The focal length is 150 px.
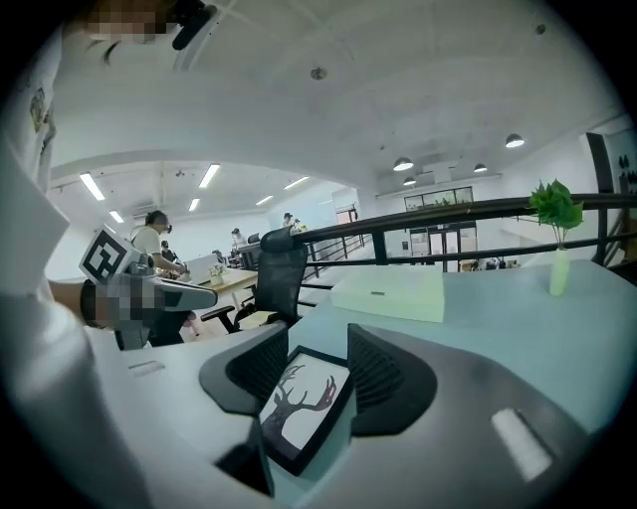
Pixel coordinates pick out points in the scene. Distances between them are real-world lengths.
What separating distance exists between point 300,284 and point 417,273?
629mm

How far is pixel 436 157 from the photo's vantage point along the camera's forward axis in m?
3.90

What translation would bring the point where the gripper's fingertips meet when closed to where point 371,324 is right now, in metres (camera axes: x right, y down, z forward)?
(0.144, 0.130, 0.232)

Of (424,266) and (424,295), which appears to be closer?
(424,295)

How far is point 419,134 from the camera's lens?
3.09 metres

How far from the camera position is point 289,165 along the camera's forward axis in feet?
8.06

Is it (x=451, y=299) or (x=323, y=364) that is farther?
(x=451, y=299)

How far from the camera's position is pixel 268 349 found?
0.08m

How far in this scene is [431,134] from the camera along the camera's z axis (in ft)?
9.86

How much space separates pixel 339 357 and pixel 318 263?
2.526 ft

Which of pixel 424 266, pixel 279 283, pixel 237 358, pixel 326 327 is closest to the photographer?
pixel 237 358

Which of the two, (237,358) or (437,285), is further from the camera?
(437,285)

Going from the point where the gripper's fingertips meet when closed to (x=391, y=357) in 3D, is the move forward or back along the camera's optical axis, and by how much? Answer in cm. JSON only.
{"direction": "back", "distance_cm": 4.7}

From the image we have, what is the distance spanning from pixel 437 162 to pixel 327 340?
6.57 metres

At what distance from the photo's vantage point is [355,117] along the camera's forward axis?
264.2 cm

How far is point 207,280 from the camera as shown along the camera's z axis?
1253mm

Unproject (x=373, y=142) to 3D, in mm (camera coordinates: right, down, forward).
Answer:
(1608, -3048, 3535)

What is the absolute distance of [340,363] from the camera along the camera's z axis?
0.773 ft

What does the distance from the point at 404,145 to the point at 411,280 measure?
204.20 inches

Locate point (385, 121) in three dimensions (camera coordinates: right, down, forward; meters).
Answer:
(1.661, -3.108, 2.753)

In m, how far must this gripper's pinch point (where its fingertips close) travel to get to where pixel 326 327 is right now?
0.31

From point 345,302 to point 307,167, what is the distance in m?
3.02

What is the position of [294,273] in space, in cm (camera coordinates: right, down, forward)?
(-13.8, 14.2, 90.7)

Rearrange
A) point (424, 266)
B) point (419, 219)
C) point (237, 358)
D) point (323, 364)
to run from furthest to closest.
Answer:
point (419, 219)
point (424, 266)
point (323, 364)
point (237, 358)

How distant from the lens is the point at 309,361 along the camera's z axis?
258 mm

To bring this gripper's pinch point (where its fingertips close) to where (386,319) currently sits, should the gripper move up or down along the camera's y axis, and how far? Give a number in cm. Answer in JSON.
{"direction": "down", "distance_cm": 12.1}

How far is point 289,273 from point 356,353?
86.8cm
